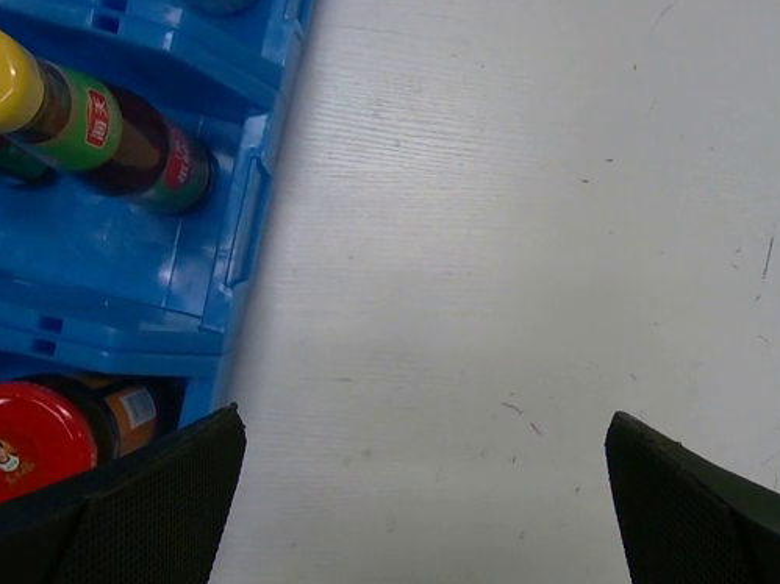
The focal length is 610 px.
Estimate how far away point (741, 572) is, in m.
0.080
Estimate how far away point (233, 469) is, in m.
0.143
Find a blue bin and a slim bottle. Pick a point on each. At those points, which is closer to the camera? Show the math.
Blue bin: pixel (71, 280), depth ~ 38.8 cm
Slim bottle: pixel (89, 127), depth ~ 24.7 cm
Comparison: 24.7 < 38.8
Answer: slim bottle
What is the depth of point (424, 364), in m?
0.417
